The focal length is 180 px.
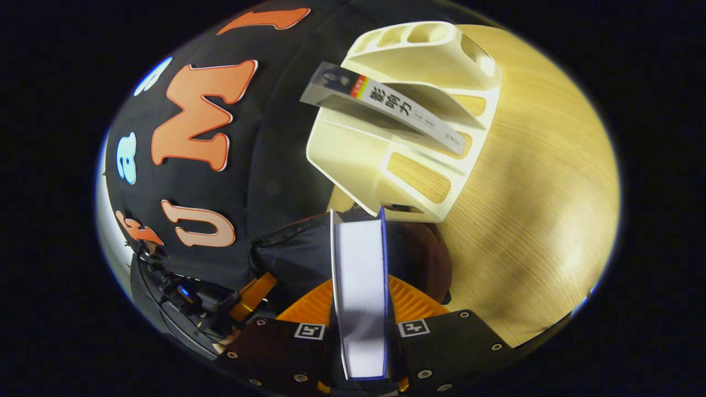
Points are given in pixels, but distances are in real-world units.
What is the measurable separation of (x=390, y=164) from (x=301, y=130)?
0.288m

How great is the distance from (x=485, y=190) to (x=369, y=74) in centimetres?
32.3

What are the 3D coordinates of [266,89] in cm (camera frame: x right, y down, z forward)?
(-22.9, -34.0, 33.0)

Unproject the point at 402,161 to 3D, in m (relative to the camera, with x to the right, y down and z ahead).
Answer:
(0.101, -0.098, 0.346)

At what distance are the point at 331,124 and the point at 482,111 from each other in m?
0.273

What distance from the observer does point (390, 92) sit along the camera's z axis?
0.495 feet

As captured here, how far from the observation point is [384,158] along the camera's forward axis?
388mm

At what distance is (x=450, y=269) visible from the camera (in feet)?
0.723

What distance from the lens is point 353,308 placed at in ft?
0.338

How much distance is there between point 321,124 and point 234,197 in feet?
1.282

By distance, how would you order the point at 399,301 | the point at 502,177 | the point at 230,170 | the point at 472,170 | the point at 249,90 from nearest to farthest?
the point at 399,301 < the point at 502,177 < the point at 472,170 < the point at 249,90 < the point at 230,170

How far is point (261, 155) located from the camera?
445 mm

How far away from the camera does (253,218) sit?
53.8cm

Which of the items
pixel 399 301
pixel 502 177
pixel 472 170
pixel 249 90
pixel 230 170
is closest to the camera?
pixel 399 301

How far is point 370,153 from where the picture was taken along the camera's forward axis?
37.0 cm

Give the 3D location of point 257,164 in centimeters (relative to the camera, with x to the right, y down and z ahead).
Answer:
(-28.5, -13.0, 45.6)

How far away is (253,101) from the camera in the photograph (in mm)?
335

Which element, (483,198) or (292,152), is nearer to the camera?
(483,198)

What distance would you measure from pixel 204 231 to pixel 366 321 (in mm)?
643

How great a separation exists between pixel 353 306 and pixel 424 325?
2.19 inches

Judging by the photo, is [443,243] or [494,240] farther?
[443,243]

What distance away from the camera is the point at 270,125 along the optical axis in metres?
0.404

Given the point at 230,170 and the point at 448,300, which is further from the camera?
the point at 230,170
